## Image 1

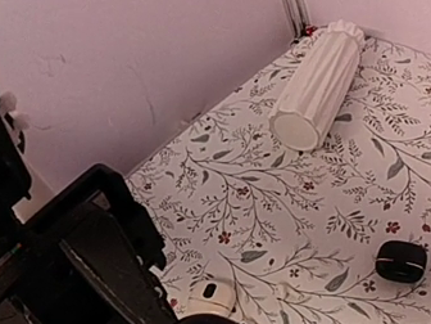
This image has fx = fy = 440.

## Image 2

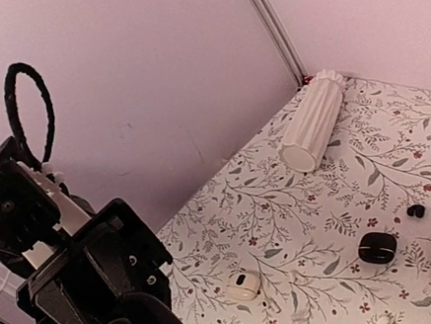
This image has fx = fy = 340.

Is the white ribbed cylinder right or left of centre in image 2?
right

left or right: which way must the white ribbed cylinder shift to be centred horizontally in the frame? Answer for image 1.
left

